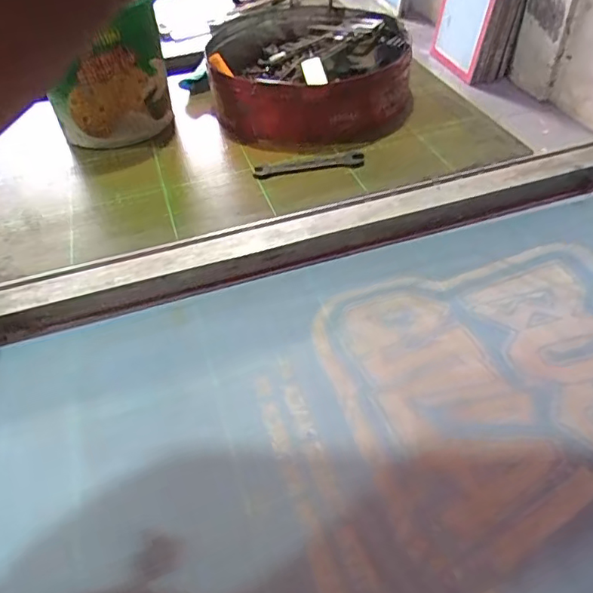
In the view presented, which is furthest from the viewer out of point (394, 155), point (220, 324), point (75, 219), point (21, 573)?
point (394, 155)

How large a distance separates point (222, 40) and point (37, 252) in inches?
15.44

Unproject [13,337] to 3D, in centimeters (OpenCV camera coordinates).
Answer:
(-23.3, 3.4, 43.8)

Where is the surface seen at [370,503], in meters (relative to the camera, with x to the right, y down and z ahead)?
(0.045, 0.127, 0.326)

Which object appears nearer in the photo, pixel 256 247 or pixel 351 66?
pixel 256 247

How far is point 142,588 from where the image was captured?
0.299 m

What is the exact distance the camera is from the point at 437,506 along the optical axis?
0.321 m

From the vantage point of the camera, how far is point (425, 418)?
14.27 inches

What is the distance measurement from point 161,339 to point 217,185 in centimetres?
23.1

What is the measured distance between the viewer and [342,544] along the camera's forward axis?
0.311m

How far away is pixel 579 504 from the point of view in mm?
317

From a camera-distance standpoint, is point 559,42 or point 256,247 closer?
point 256,247

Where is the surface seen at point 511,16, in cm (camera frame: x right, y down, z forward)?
(97.0, -126.2, 238.7)

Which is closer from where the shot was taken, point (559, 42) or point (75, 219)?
point (75, 219)

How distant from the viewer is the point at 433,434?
354 mm

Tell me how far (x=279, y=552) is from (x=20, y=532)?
0.159 meters

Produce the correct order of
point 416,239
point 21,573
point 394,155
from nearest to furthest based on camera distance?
point 21,573, point 416,239, point 394,155

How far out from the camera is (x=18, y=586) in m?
0.304

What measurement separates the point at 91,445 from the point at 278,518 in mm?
141

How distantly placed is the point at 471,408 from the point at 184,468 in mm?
199

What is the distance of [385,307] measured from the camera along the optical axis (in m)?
0.435

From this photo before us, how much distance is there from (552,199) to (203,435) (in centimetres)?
39.6

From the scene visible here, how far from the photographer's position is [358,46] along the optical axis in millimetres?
677
